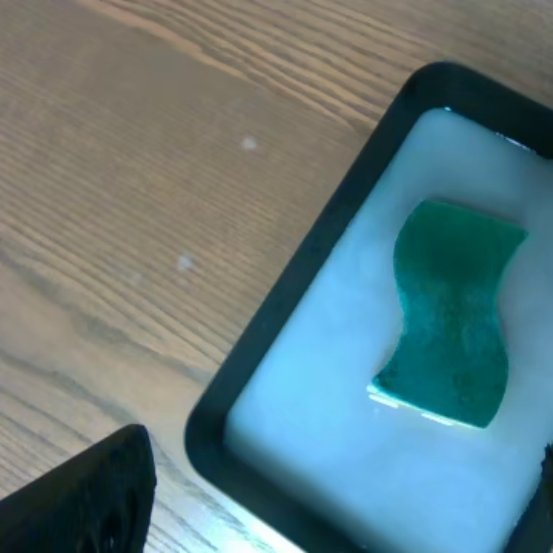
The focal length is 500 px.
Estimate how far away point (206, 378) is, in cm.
30.6
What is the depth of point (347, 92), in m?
0.335
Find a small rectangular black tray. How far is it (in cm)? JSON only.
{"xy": [446, 85], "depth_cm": 29.7}
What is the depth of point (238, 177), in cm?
33.1
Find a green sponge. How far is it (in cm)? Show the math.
Location: (443, 375)
Edge pixels: (434, 413), (468, 210)
Apparent size = sqrt((468 - 434)**2 + (413 - 210)**2) = 206 px
Physical size ~ 11.1 cm
Distance = focal length * physical size / apparent size = 500 * 11.1 / 206 = 26.9 cm
